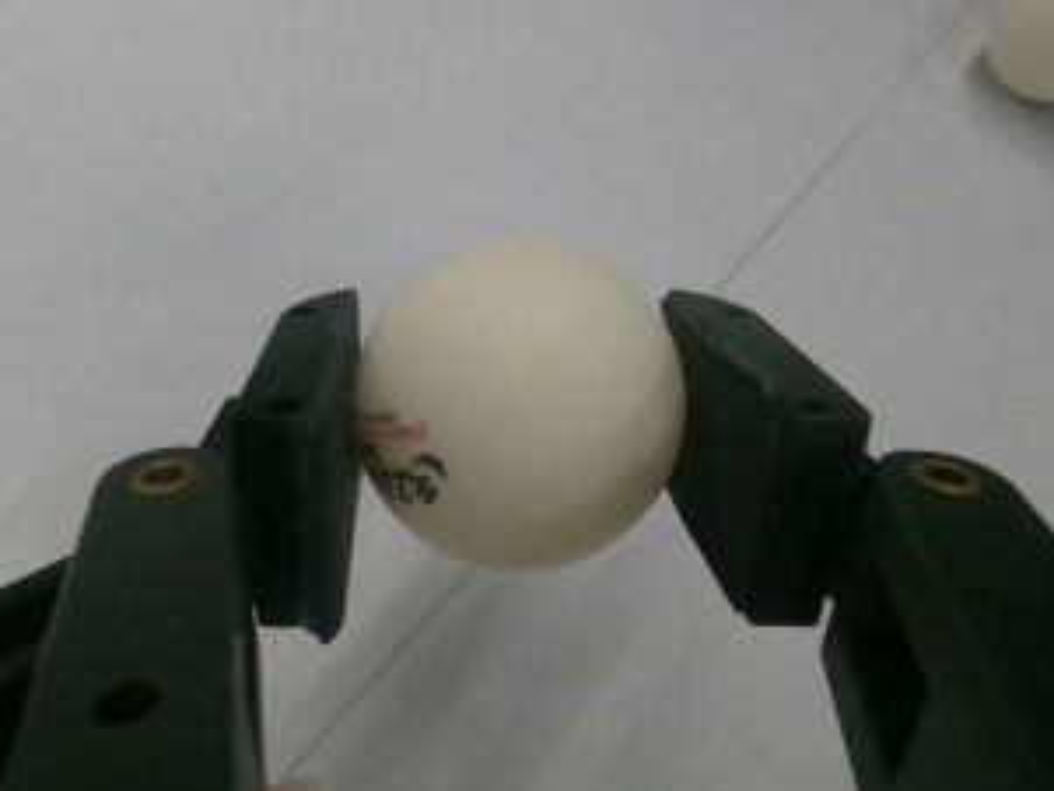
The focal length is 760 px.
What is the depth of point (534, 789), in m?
0.133
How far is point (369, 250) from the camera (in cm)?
17.8
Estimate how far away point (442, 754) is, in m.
0.134
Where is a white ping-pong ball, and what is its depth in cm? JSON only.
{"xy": [519, 376], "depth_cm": 9.5}
